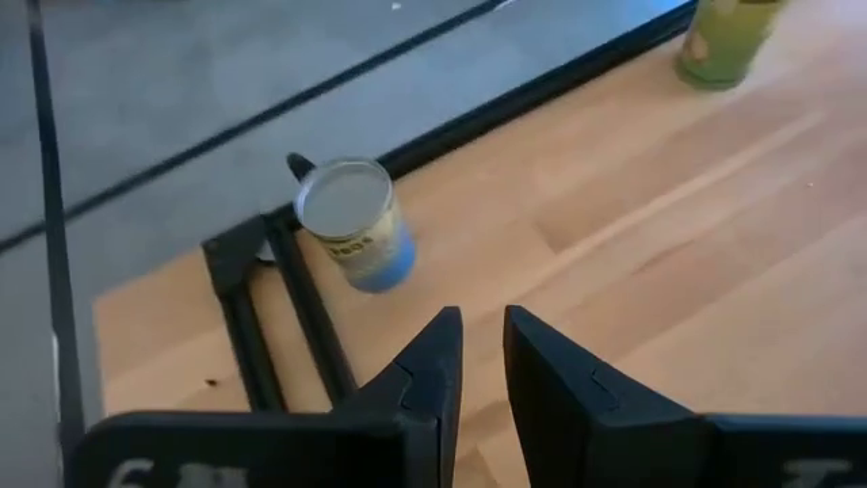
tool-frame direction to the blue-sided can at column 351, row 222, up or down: down
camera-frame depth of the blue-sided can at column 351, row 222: 29.1 cm
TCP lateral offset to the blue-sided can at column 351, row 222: left 6.8 cm
